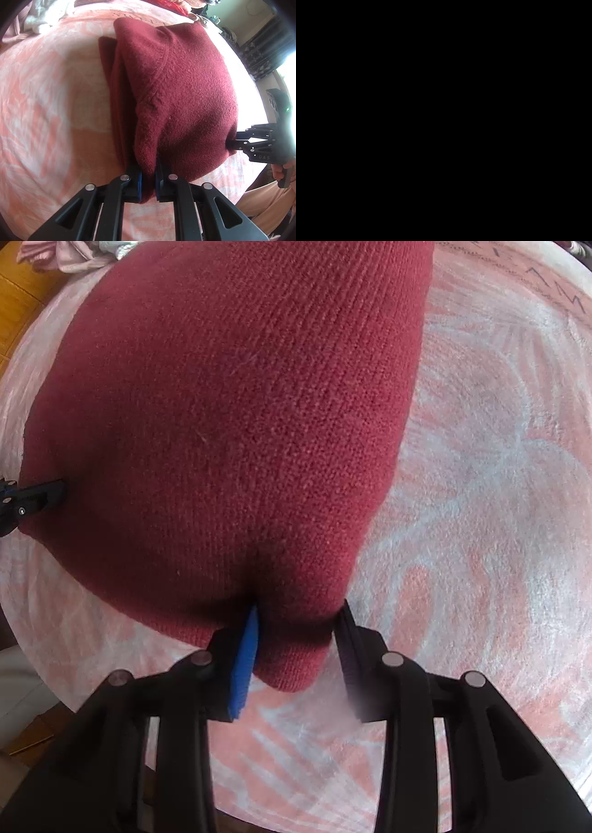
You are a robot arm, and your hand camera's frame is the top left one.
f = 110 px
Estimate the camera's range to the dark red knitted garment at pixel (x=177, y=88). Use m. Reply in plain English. From the lens, the dark red knitted garment at pixel (x=177, y=88) is about 0.11 meters away.
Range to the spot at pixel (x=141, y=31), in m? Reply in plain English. Seen from the camera, the spot at pixel (x=141, y=31) lies at a depth of 0.11 meters.
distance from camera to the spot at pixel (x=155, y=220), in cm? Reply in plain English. The spot at pixel (x=155, y=220) has a depth from the camera of 11 centimeters.
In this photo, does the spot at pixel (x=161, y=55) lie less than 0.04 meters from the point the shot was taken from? Nope.
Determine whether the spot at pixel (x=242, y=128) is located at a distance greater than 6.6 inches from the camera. Yep.
